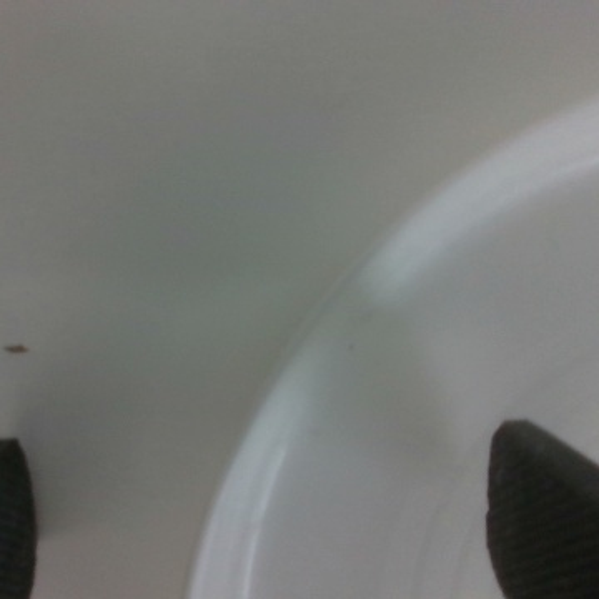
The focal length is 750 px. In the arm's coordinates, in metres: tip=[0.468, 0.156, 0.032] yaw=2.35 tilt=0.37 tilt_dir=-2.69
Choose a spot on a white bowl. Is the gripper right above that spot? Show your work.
White bowl: at (539, 300)
Where the gripper would land: (261, 467)
Error right in the picture ~ 0.051 m
Error up in the picture ~ 0.026 m
Picture right, in the arm's axes = (cos(yaw), sin(yaw)) = (cos(2.35), sin(2.35)) = (-0.703, 0.711)
Picture up, in the arm's axes = (-sin(yaw), cos(yaw)) = (-0.711, -0.703)
Move = error right * picture right + error up * picture up = 0.051 * (-0.703, 0.711) + 0.026 * (-0.711, -0.703) = (-0.054, 0.018) m
New position = tip + move = (0.468, 0.156) + (-0.054, 0.018) = (0.414, 0.174) m
Distance to move = sqrt((-0.054)**2 + 0.018**2) = 0.057 m
Lined up (within 0.02 m)? 0.057 >= 0.02, so no
